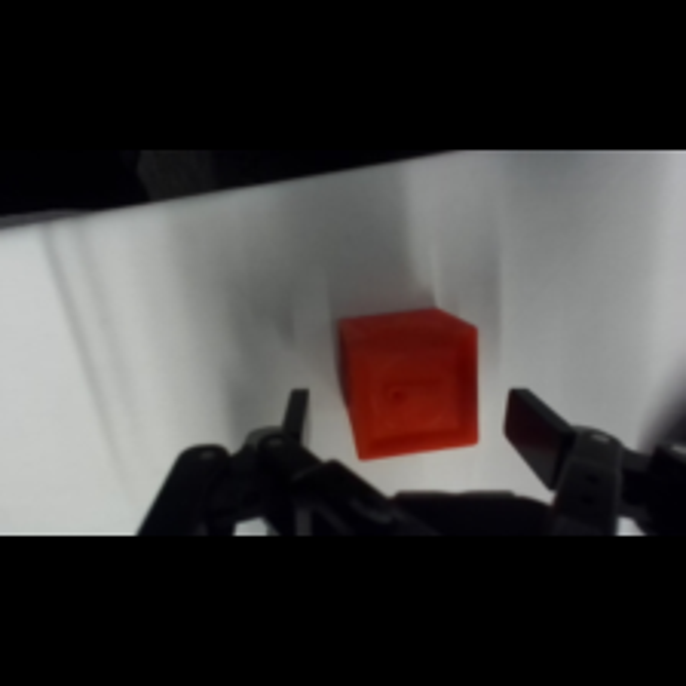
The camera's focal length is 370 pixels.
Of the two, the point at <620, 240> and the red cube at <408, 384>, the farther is the point at <620, 240>.
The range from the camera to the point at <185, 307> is 19.4 cm.
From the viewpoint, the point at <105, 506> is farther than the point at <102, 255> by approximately 3.2 cm.
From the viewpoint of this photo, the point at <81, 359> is 19.7 cm away.
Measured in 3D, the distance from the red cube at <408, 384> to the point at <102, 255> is 16.3 cm.
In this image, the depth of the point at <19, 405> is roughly 20.1 cm.
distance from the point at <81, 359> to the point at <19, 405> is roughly 4.4 cm
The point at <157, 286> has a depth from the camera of 19.0 cm.
